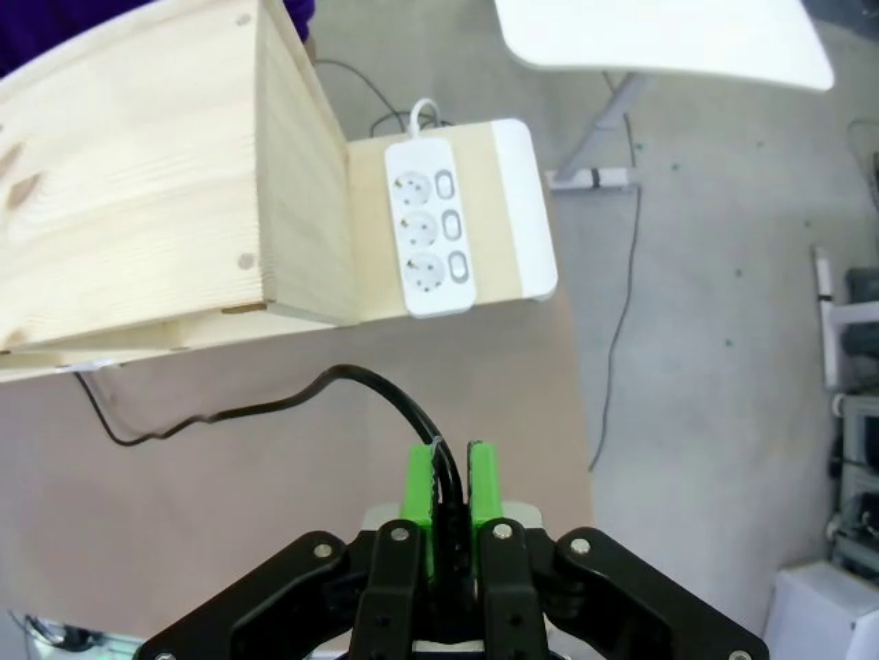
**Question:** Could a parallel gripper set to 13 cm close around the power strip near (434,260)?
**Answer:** yep

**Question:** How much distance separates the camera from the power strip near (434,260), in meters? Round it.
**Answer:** About 0.47 m from the camera.

